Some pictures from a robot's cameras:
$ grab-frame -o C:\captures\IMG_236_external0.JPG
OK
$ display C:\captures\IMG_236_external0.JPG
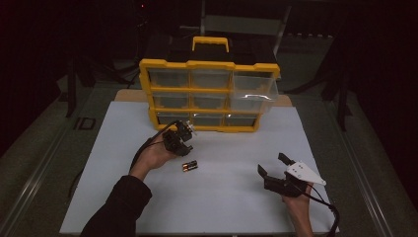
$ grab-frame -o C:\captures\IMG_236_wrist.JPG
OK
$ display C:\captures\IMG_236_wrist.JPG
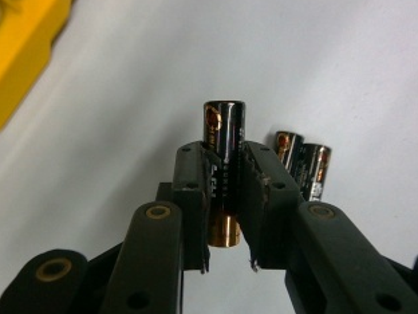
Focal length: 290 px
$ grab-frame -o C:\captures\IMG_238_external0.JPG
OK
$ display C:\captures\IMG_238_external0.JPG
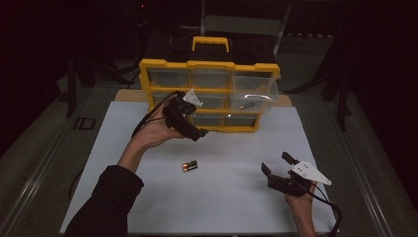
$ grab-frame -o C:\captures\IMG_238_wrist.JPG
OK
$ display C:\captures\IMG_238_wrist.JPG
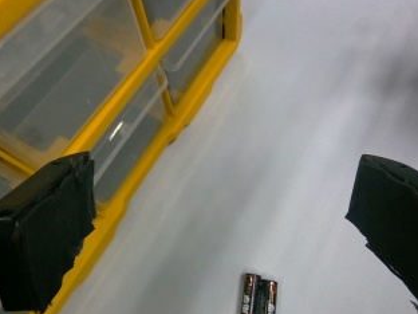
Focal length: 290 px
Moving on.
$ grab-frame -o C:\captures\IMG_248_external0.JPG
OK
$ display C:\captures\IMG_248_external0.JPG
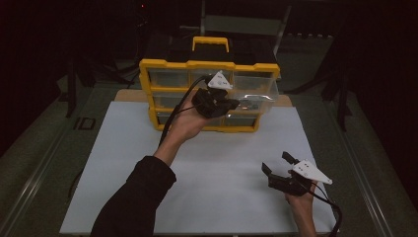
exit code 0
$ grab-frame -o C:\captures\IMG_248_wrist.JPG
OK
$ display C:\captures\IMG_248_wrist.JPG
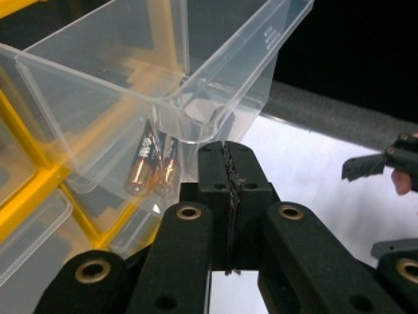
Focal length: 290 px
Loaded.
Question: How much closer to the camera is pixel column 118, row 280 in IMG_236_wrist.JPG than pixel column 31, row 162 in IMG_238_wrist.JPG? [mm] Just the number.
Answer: 114

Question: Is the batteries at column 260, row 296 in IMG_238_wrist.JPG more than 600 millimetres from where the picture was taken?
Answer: No

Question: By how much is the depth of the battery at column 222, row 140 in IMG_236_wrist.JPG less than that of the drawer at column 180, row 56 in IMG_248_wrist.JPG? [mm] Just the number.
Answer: 119

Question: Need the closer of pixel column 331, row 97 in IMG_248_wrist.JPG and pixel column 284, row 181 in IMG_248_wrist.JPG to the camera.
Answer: pixel column 284, row 181 in IMG_248_wrist.JPG

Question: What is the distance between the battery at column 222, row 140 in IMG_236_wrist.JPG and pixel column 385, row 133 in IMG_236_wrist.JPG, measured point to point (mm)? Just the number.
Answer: 110

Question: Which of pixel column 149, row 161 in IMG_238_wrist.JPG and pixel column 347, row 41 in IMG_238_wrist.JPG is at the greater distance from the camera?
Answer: pixel column 347, row 41 in IMG_238_wrist.JPG

